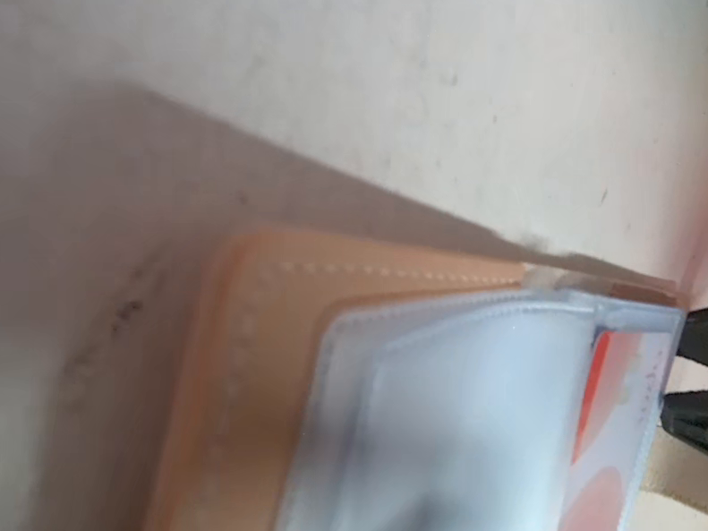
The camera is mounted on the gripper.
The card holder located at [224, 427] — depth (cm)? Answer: 6.5 centimetres
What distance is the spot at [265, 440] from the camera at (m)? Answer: 0.068 metres
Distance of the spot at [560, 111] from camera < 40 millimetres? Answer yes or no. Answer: no
